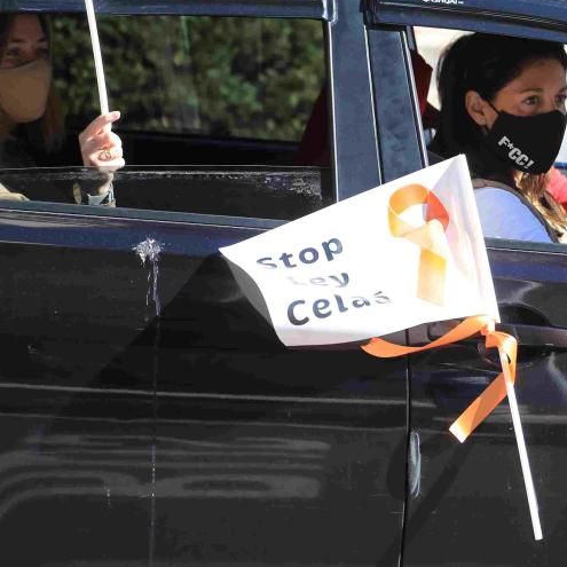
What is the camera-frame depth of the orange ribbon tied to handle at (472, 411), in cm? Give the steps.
Edge pixels: (369, 340), (469, 436)
Physical size across the view ≈ 24.7 cm
Size in pixels = √((469 − 369)² + (436 − 340)²) = 139 px
Focal length ≈ 2840 px
Depth = focal length × physical size ÷ size in pixels = 2840 × 24.7 ÷ 139 = 504.7 cm
